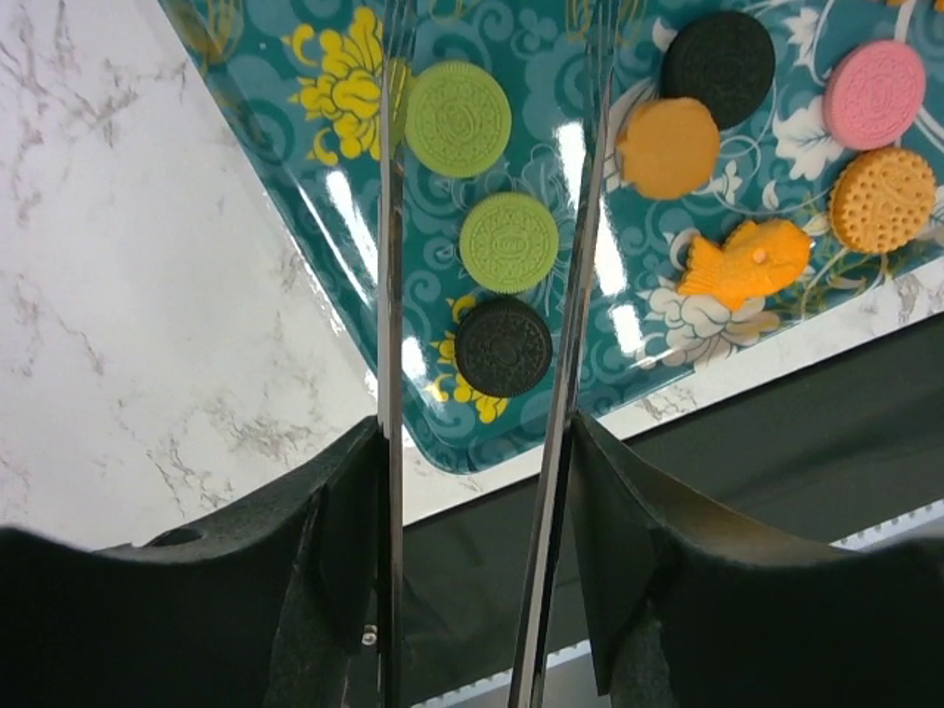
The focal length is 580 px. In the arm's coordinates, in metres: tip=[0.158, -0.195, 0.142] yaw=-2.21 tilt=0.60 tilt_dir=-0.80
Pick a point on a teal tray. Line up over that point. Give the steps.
Teal tray: at (289, 67)
Where the gripper would land: (447, 319)
Offset right in the picture ~ -0.061 m
Offset up in the picture ~ 0.108 m
Picture right, in the arm's axes = (cos(yaw), sin(yaw)) = (cos(-2.21), sin(-2.21)) = (-0.597, -0.803)
Picture up, in the arm's axes = (-sin(yaw), cos(yaw)) = (0.803, -0.597)
Move = offset right * picture right + offset up * picture up = -0.061 * (-0.597, -0.803) + 0.108 * (0.803, -0.597) = (0.123, -0.015) m
New position = tip + move = (0.158, -0.195) + (0.123, -0.015) = (0.281, -0.210) m
Length of the move = sqrt(0.123**2 + (-0.015)**2) = 0.124 m
Lined up already (within 0.02 m)? 0.124 >= 0.02, so no
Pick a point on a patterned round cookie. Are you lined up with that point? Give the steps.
Patterned round cookie: at (457, 109)
Where the gripper would land: (447, 319)
Offset right in the picture ~ 0.006 m
Offset up in the picture ~ 0.091 m
Picture right, in the arm's axes = (cos(yaw), sin(yaw)) = (cos(-2.21), sin(-2.21)) = (-0.597, -0.803)
Picture up, in the arm's axes = (-sin(yaw), cos(yaw)) = (0.803, -0.597)
Move = offset right * picture right + offset up * picture up = 0.006 * (-0.597, -0.803) + 0.091 * (0.803, -0.597) = (0.069, -0.059) m
New position = tip + move = (0.158, -0.195) + (0.069, -0.059) = (0.227, -0.254) m
Length of the move = sqrt(0.069**2 + (-0.059)**2) = 0.091 m
Lined up (within 0.02 m)? 0.091 >= 0.02, so no
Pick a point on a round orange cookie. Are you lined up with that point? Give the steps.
Round orange cookie: at (882, 195)
Where the gripper would land: (447, 319)
Offset right in the picture ~ 0.200 m
Offset up in the picture ~ 0.056 m
Picture right, in the arm's axes = (cos(yaw), sin(yaw)) = (cos(-2.21), sin(-2.21)) = (-0.597, -0.803)
Picture up, in the arm's axes = (-sin(yaw), cos(yaw)) = (0.803, -0.597)
Move = offset right * picture right + offset up * picture up = 0.200 * (-0.597, -0.803) + 0.056 * (0.803, -0.597) = (-0.074, -0.194) m
New position = tip + move = (0.158, -0.195) + (-0.074, -0.194) = (0.084, -0.389) m
Length of the move = sqrt((-0.074)**2 + (-0.194)**2) = 0.208 m
Lined up (within 0.02 m)? 0.208 >= 0.02, so no
